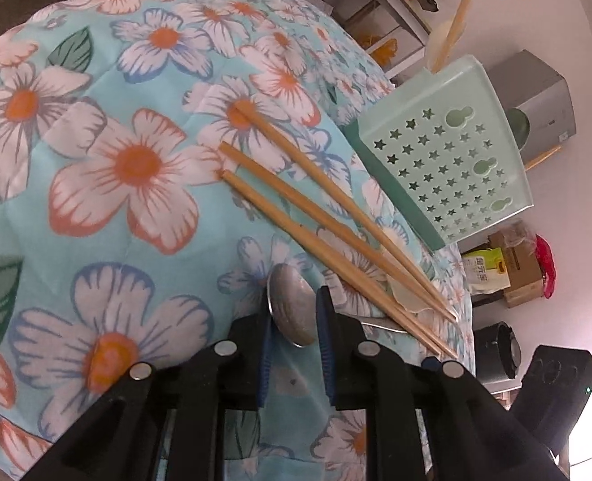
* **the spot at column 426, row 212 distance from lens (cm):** 25
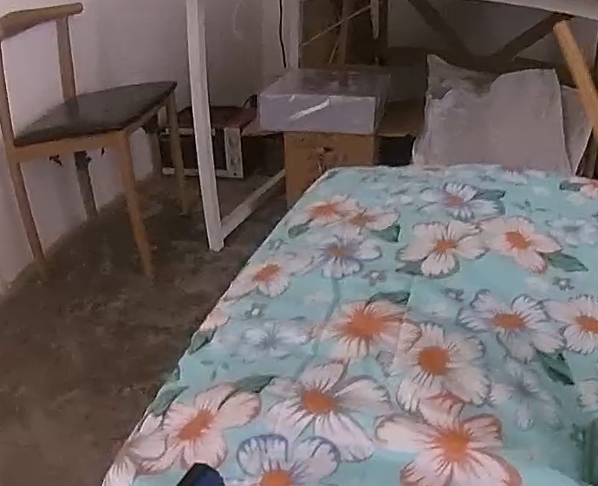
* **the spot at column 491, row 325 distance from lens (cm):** 32
